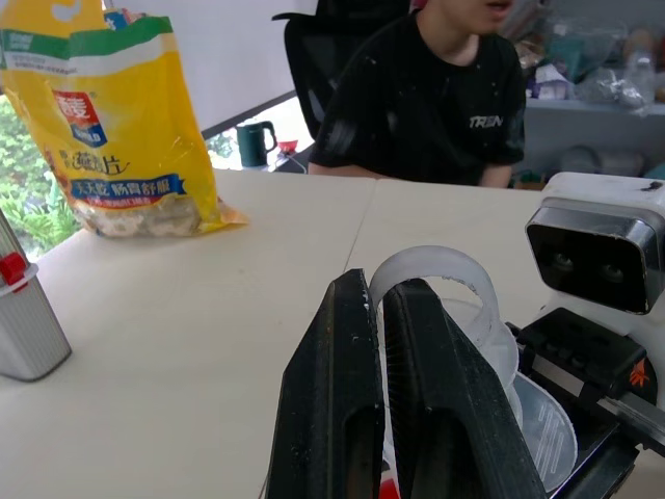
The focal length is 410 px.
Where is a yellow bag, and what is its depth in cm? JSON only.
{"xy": [98, 93], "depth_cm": 41.0}
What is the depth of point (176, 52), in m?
0.437
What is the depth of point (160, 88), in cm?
43.8
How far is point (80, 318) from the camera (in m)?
0.412
